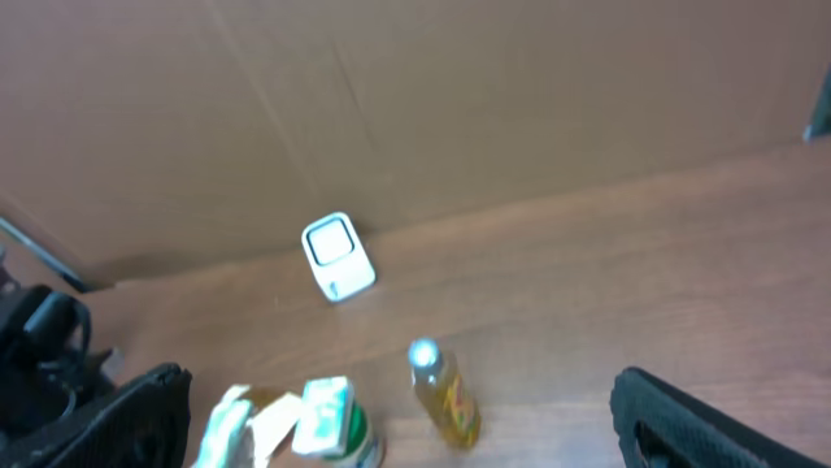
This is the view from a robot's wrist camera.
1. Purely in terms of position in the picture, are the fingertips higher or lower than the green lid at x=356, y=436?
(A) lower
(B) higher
B
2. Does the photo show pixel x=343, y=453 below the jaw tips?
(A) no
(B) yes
B
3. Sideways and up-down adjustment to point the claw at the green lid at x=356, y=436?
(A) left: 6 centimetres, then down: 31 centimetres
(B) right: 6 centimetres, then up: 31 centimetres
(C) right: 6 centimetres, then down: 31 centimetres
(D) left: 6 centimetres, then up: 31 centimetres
A
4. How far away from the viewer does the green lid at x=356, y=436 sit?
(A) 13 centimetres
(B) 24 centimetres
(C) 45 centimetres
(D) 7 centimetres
C
